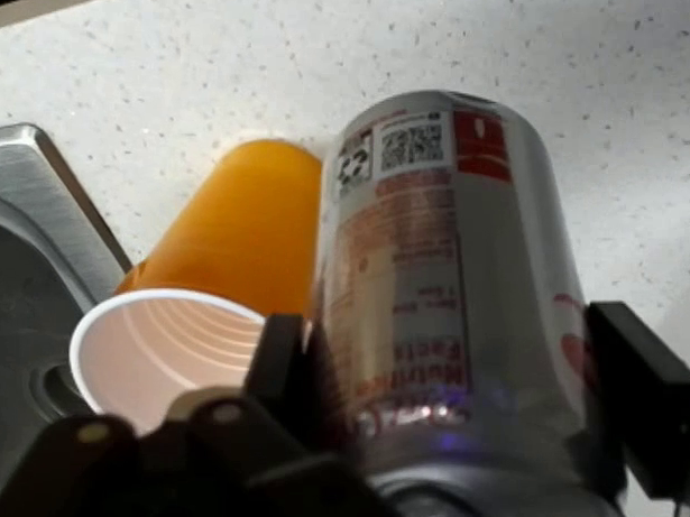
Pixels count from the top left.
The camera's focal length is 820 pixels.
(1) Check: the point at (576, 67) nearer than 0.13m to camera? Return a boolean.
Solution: false
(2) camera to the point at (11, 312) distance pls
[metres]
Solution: about 0.623m
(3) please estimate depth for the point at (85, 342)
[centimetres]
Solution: about 26.5cm
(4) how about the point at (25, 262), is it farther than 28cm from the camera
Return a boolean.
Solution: true
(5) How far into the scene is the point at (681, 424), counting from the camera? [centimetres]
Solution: about 13.1cm
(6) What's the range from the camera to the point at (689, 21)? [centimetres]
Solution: about 29.7cm
